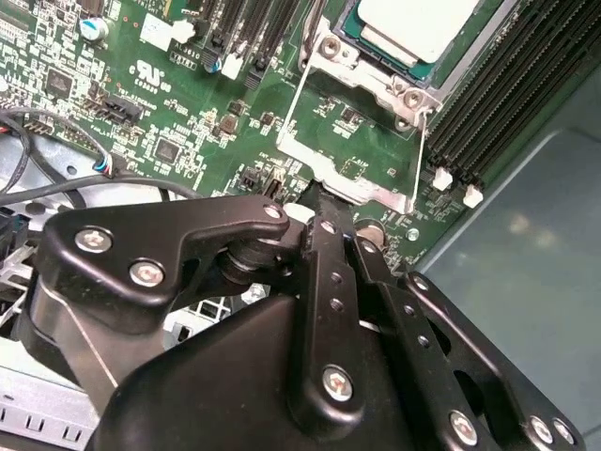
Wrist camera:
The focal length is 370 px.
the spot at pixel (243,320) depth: 75 mm
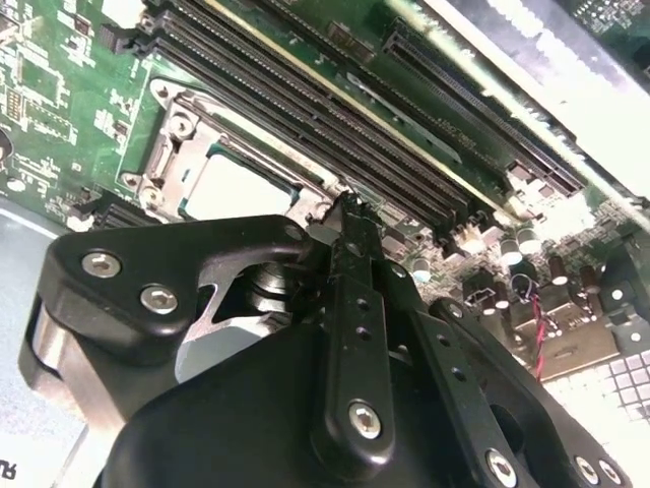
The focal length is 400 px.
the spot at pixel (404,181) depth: 162 mm
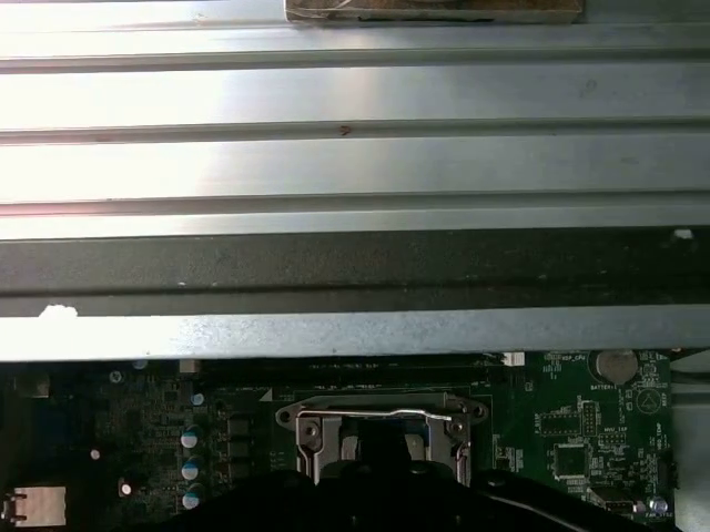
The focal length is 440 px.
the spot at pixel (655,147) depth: 241 mm
